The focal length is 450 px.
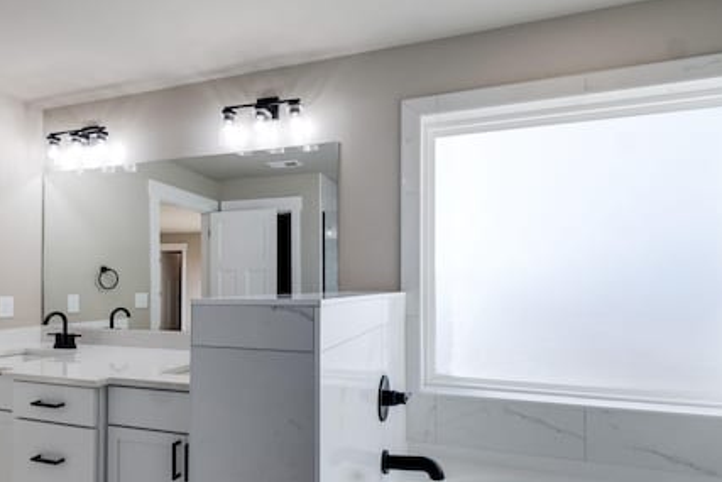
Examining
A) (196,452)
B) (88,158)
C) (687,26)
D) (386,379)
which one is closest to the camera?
(196,452)

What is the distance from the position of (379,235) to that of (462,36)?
0.96 meters

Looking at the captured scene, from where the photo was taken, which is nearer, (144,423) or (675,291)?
(144,423)

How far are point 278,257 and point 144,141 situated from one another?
3.73ft

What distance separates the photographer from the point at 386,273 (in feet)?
6.86

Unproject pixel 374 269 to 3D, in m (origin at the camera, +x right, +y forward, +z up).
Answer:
(0.06, 2.11, -0.14)

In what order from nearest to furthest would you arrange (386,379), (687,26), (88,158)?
(386,379), (687,26), (88,158)

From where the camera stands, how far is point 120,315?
2.49 meters

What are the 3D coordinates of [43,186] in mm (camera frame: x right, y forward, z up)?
(-2003, 2732, 331)

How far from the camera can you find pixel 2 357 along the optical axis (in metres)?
2.18

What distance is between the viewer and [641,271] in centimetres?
193

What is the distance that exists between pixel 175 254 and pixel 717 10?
2.57 meters

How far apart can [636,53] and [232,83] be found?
6.07 ft

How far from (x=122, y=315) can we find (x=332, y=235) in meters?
1.37

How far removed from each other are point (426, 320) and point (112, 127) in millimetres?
2131

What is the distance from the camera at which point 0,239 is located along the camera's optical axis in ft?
8.08

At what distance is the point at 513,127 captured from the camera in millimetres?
2125

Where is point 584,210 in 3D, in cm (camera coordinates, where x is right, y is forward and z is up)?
(97, 202, 12)

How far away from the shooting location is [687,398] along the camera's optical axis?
5.96 feet

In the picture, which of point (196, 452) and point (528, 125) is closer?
point (196, 452)

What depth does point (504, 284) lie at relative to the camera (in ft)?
6.85

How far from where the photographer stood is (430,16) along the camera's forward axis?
77.4 inches
